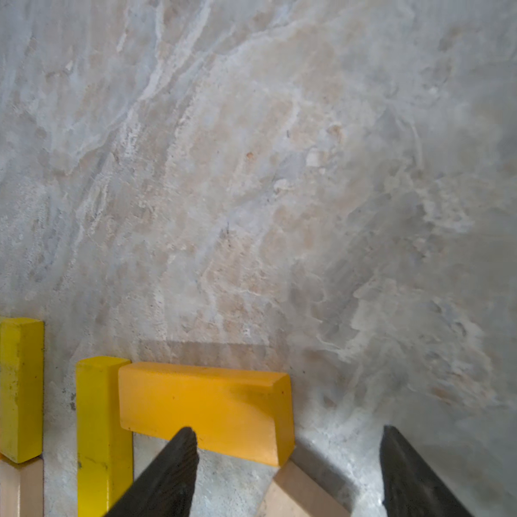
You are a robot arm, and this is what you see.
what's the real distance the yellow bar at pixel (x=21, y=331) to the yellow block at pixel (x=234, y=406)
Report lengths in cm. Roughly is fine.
Just about 18 centimetres.
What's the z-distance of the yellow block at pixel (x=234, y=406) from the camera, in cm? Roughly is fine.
I'd estimate 12 centimetres.
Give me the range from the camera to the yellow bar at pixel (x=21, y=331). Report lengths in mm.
200 millimetres from the camera.
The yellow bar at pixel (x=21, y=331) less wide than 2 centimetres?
Nope
